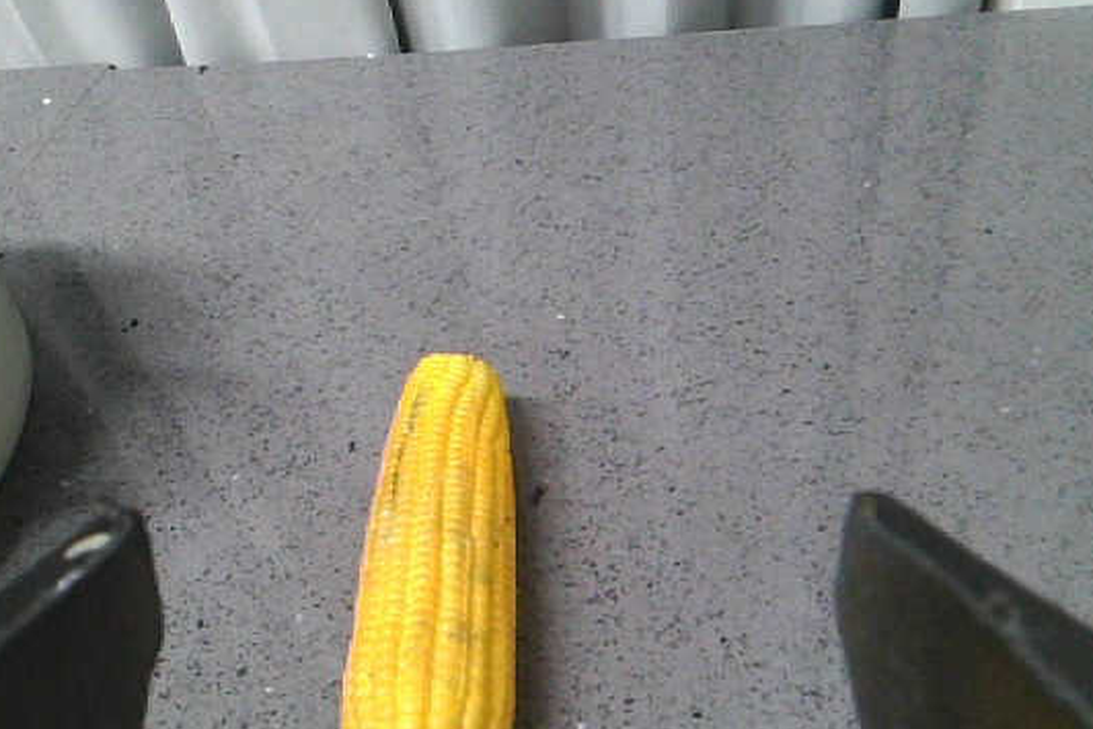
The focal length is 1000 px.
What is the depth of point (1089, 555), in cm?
33.0
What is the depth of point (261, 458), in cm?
41.0
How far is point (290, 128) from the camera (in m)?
0.601
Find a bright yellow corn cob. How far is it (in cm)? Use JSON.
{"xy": [430, 666], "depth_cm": 28.0}
